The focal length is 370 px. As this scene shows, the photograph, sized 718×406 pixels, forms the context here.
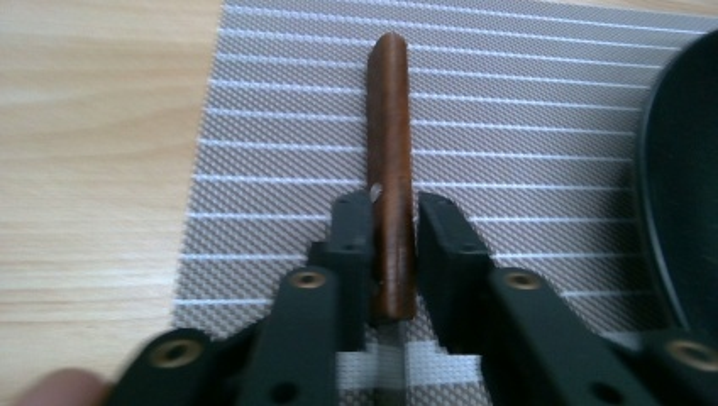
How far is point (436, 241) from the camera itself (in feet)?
0.261

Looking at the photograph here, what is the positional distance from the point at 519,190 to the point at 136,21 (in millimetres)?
157

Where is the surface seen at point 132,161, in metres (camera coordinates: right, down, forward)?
(-0.072, -0.013, 0.116)

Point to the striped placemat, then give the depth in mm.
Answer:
(524,109), 146 mm

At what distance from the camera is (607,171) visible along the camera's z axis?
13.9 cm

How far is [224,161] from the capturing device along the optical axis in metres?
0.120

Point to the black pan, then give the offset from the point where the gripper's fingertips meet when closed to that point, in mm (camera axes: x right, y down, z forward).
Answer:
[683, 178], offset (104, -16, 15)

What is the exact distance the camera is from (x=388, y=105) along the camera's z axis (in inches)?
4.17

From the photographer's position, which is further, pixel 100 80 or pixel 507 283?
pixel 100 80

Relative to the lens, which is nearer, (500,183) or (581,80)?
(500,183)

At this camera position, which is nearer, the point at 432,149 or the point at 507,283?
the point at 507,283

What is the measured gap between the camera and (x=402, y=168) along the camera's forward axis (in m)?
0.098

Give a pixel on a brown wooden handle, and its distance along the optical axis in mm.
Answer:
(390, 159), 98 mm

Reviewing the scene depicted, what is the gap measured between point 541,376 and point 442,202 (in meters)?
0.048

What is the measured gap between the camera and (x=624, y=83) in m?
0.160

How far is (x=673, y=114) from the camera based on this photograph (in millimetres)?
126

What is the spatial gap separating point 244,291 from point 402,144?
0.199ft

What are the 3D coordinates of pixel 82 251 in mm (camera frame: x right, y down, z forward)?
(-79, 14, 103)

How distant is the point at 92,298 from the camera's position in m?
0.099
